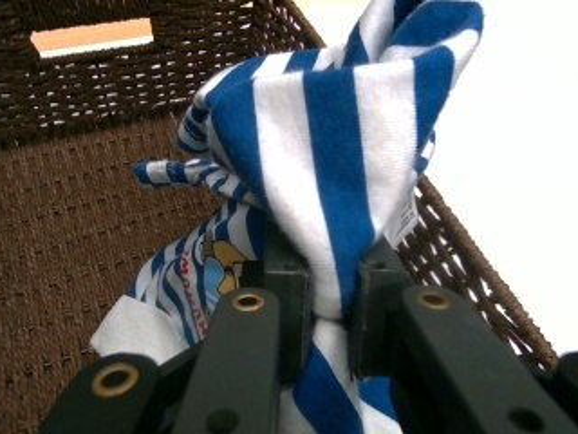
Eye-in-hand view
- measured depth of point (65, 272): 25.3 cm.
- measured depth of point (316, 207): 8.5 cm.
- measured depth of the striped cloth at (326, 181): 8.4 cm.
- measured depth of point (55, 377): 22.1 cm.
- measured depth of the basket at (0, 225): 26.2 cm.
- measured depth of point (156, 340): 18.0 cm.
